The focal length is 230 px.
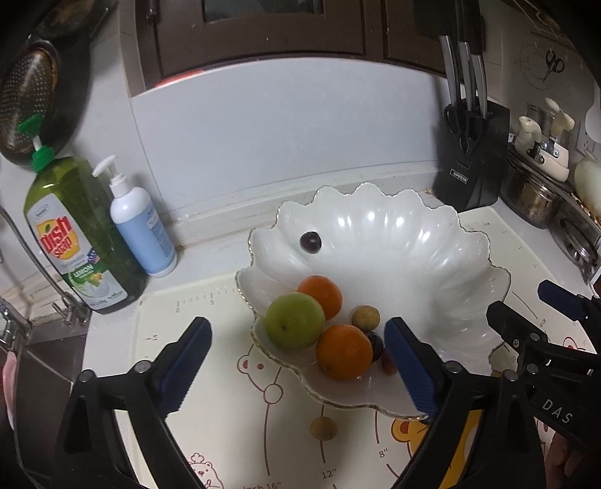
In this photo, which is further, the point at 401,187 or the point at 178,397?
the point at 401,187

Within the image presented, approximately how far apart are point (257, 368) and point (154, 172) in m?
0.287

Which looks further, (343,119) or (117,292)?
(343,119)

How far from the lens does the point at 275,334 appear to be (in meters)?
0.171

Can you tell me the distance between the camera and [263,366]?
0.208 m

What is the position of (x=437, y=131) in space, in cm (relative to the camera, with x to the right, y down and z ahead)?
(28.2, -25.1, 35.3)

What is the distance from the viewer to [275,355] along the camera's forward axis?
15.4 centimetres

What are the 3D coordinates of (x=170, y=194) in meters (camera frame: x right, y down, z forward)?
(-0.189, -0.090, 0.297)

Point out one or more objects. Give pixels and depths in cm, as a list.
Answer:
- mat [225,433]: 15.8 cm
- green fruit [295,321]: 16.8 cm
- dark plum [310,242]: 29.0 cm
- small tan fruit [323,428]: 14.6 cm
- bowl [470,241]: 23.0 cm

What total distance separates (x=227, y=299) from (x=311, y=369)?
150 millimetres

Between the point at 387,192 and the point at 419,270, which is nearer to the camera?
the point at 419,270

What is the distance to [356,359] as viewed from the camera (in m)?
0.157

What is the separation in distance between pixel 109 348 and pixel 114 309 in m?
0.062

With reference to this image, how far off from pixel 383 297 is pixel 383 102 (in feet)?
0.988

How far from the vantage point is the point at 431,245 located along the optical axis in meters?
0.273

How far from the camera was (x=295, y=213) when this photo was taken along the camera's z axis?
282 mm

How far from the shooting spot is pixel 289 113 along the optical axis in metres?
0.277

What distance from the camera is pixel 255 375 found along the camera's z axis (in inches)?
7.91
